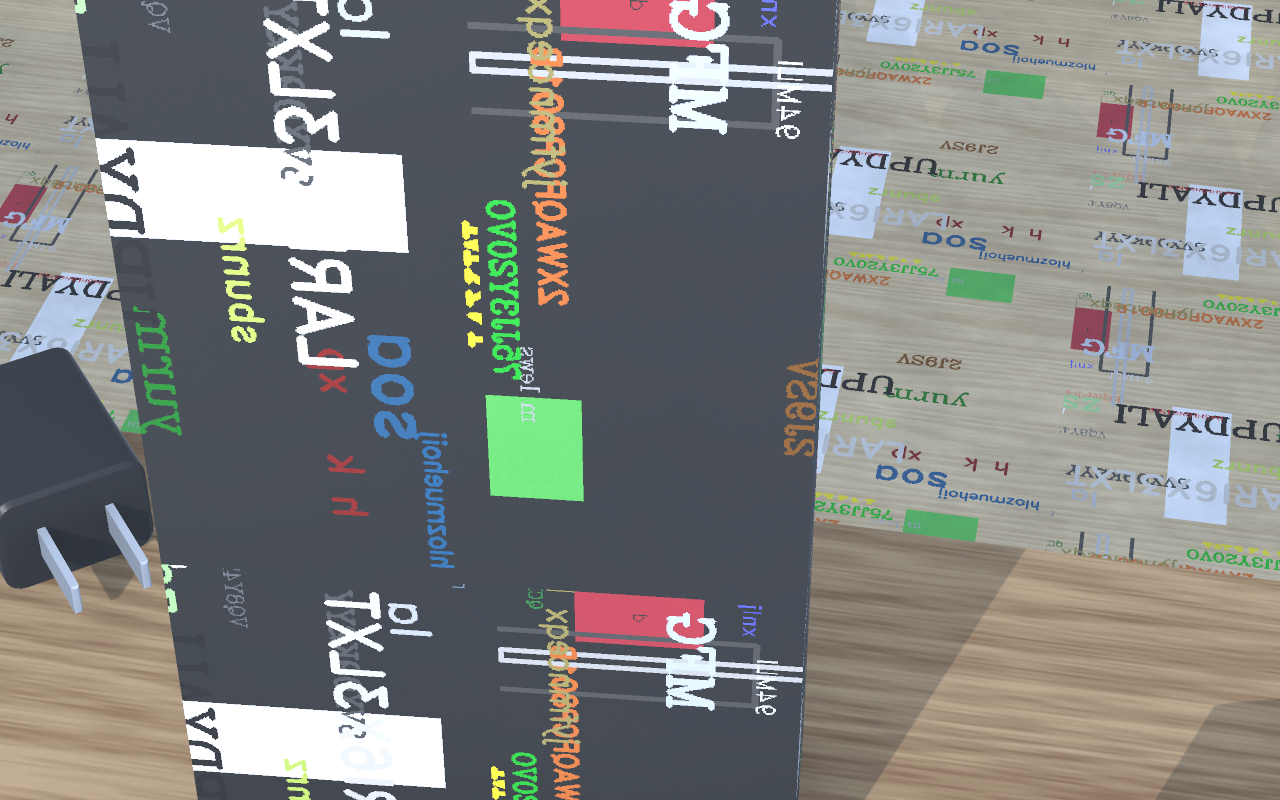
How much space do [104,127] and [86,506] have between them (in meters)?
0.151

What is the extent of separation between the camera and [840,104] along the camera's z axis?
204.2 cm

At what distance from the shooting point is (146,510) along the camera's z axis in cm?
49.9

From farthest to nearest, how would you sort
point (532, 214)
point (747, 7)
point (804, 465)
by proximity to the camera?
point (804, 465) > point (532, 214) > point (747, 7)

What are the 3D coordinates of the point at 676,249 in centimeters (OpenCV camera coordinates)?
(0.5, -1.9, 35.7)

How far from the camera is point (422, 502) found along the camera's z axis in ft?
1.278

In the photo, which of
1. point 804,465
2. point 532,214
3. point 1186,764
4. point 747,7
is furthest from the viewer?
point 1186,764

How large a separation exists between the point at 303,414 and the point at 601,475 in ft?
0.137

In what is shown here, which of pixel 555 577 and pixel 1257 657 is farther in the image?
pixel 1257 657

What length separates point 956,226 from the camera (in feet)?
6.317

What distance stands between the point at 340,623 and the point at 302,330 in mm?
55

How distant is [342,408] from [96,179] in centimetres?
163.6

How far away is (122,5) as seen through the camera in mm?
341

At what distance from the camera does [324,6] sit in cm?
33.8

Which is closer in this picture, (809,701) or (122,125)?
(122,125)

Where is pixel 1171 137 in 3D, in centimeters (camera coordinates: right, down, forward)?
(38.5, -19.0, 200.8)

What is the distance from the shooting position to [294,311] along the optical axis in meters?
0.370

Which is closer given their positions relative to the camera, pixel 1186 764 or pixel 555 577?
pixel 555 577

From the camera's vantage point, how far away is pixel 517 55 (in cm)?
34.0

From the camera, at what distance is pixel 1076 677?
47.9cm

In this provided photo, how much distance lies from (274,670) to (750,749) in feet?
0.237

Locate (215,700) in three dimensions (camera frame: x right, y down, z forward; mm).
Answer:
(-64, 46, 420)

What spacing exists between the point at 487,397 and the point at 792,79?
0.067 meters
